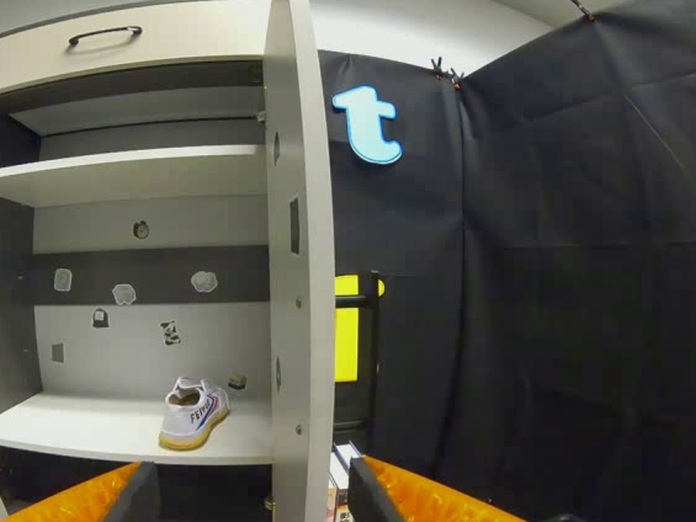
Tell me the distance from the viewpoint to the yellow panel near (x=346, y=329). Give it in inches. about 40.6 inches
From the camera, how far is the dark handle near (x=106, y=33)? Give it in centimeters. about 40.3 centimeters
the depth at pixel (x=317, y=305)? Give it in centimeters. about 21.9 centimeters
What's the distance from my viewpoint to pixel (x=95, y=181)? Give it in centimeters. about 51.9 centimeters
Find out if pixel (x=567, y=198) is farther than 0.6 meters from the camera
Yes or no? yes
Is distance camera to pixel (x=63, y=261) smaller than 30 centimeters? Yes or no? no
